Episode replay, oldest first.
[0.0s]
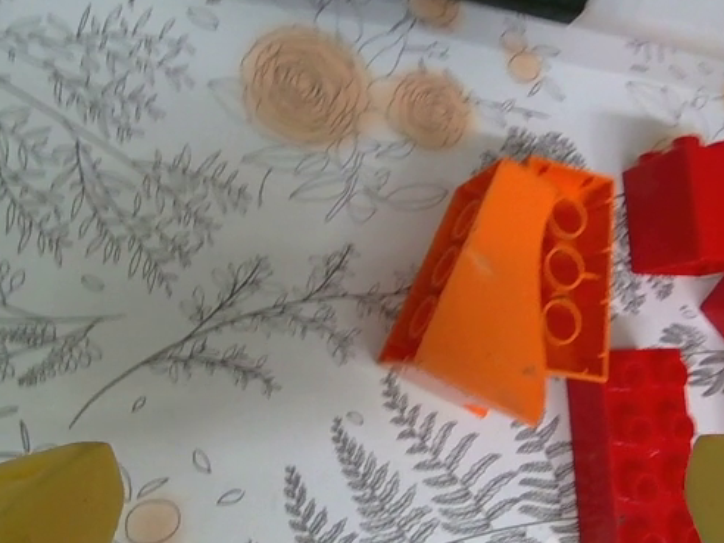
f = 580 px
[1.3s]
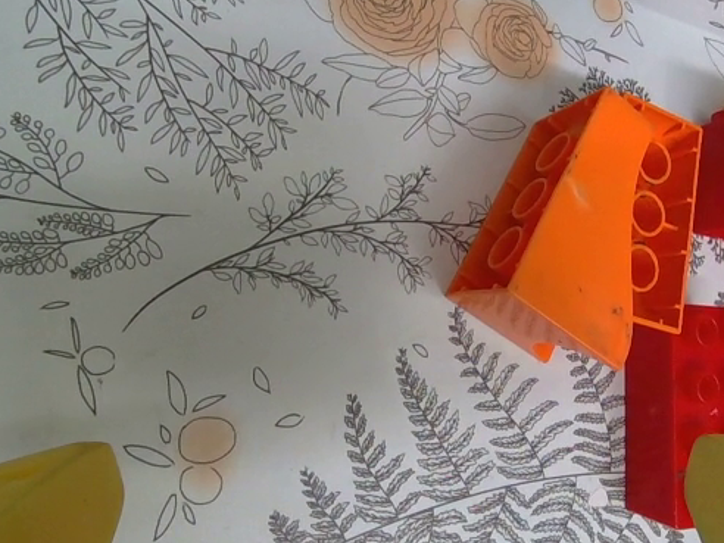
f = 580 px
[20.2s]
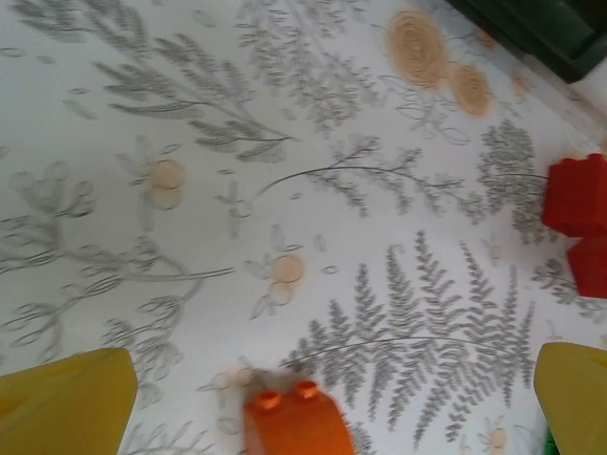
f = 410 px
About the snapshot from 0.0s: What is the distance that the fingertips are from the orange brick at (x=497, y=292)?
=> 6.7 centimetres.
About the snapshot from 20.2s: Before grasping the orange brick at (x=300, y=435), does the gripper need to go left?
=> Yes.
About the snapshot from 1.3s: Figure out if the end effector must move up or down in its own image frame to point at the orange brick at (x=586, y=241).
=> Up.
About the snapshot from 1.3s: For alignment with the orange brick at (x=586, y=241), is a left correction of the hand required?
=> No.
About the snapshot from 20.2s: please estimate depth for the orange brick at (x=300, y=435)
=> 13.8 centimetres.
